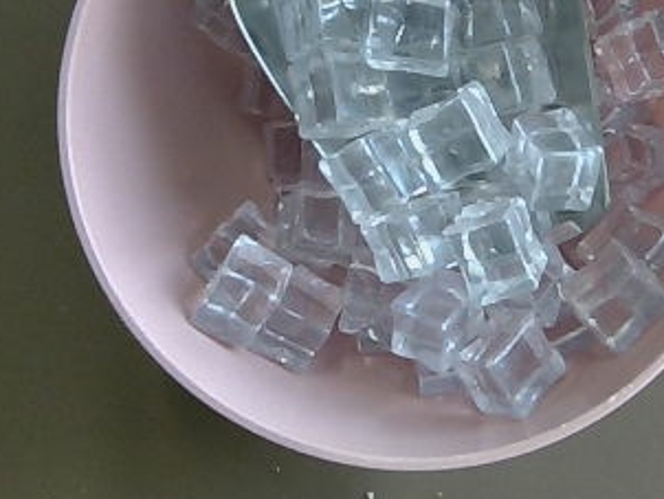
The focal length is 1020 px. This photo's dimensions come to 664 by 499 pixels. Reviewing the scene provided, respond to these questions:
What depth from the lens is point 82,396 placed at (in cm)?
39.8

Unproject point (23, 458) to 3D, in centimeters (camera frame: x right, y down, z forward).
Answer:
(-11.2, 7.6, 40.2)

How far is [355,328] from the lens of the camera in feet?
1.076

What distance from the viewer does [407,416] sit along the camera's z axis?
316mm

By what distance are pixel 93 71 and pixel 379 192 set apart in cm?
8.9

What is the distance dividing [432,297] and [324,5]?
0.298 ft

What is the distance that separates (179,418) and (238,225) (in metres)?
0.091

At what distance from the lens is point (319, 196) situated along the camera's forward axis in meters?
0.326

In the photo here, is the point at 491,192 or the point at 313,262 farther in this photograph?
the point at 313,262

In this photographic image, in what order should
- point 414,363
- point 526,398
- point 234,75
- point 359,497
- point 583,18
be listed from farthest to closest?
point 359,497, point 234,75, point 414,363, point 526,398, point 583,18

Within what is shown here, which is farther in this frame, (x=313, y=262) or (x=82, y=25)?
(x=313, y=262)

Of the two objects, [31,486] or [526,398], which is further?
[31,486]

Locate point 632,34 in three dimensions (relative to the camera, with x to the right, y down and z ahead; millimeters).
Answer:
(96, -69, 315)

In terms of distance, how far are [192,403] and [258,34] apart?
6.14 inches

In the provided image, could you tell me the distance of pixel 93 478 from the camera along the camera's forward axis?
39.9 cm

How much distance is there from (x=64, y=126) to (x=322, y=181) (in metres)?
0.080

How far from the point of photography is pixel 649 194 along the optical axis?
326 millimetres

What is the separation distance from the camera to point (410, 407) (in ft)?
1.052

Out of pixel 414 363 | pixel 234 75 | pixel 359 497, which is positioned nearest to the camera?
pixel 414 363

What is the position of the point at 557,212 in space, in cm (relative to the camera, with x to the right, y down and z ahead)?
(6.5, -1.1, 29.1)

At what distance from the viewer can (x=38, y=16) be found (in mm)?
397

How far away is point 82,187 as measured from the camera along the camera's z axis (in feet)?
0.972

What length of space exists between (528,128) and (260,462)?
17.4 centimetres
